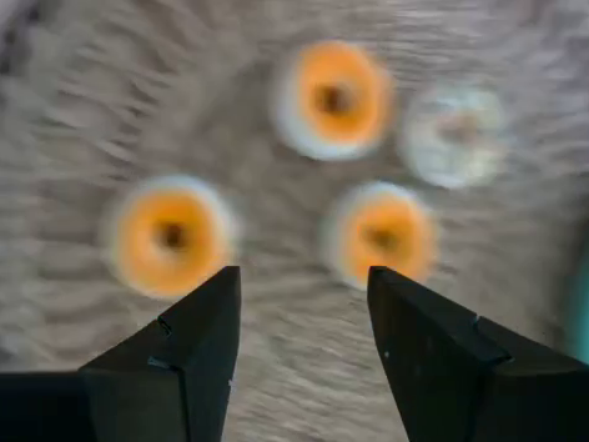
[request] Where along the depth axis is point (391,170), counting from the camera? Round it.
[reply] About 20 centimeters from the camera.
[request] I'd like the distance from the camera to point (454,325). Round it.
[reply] It's 7 centimeters away.
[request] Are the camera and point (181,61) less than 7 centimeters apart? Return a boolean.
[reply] False
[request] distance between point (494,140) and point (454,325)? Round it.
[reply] It's about 16 centimeters.
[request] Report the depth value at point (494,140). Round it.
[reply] Around 20 centimeters.
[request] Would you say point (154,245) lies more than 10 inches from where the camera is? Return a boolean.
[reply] False
